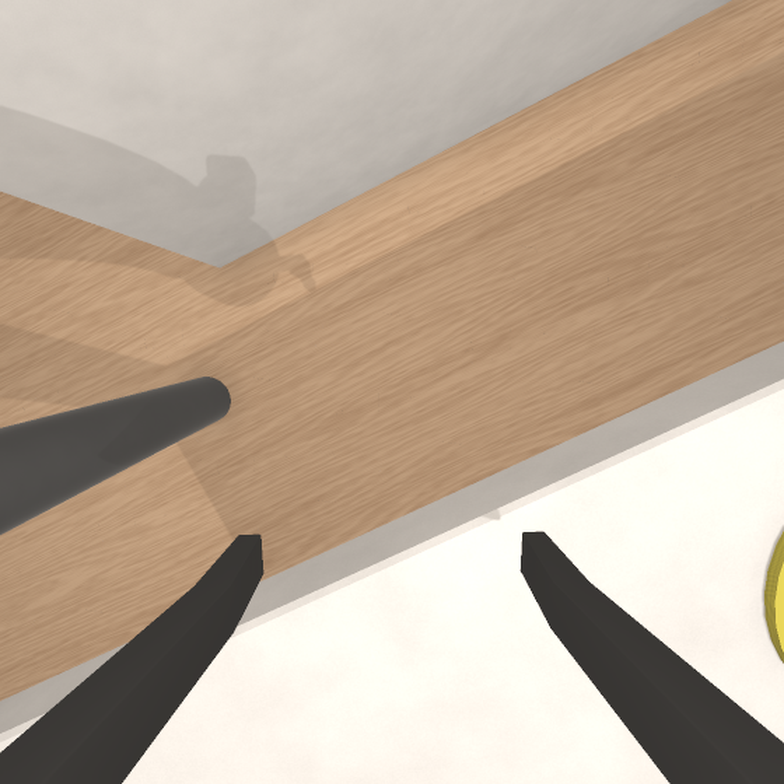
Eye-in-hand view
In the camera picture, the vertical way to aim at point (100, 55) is up.
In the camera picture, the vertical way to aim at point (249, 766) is down.
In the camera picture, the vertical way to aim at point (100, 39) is up.
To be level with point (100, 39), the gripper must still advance 7.4 in.
